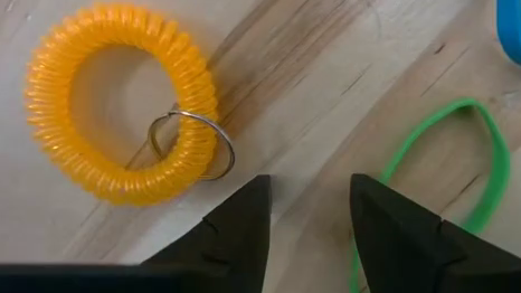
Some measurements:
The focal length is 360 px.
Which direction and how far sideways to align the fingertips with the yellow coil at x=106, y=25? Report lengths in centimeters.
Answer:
5.3 cm left
